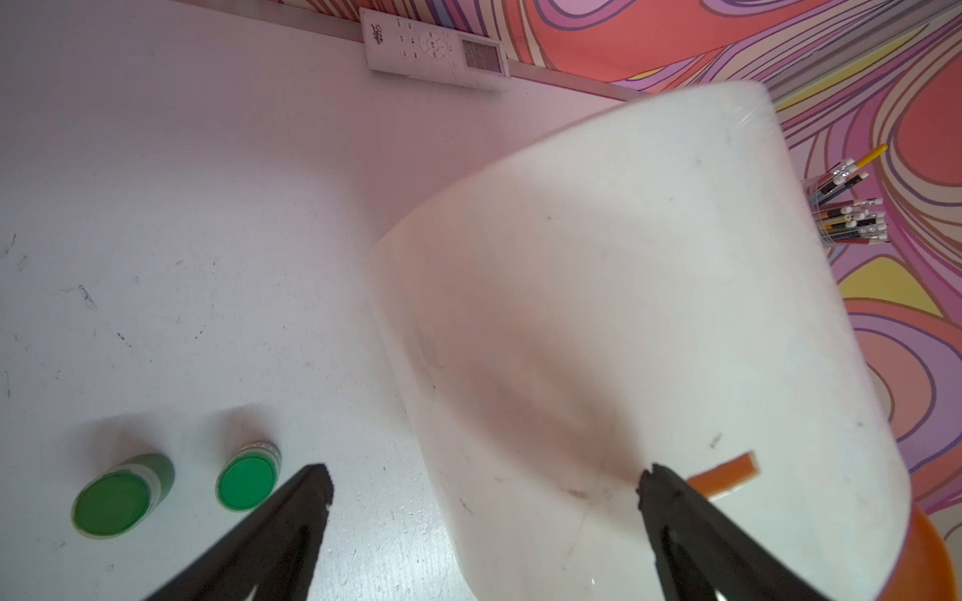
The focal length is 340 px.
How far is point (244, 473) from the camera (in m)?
0.21
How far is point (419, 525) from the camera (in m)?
0.29
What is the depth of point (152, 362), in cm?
22.5
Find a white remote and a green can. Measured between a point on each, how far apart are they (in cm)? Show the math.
White remote: pixel (422, 51), depth: about 32.6 cm
Green can: pixel (118, 499), depth: about 18.8 cm
Difference in the image plane: about 36.0 cm
Depth difference = 32.6 - 18.8 = 13.8 cm
Straight-line distance = sqrt(difference in the image plane^2 + depth difference^2) = sqrt(36.0^2 + 13.8^2) = 38.6 cm
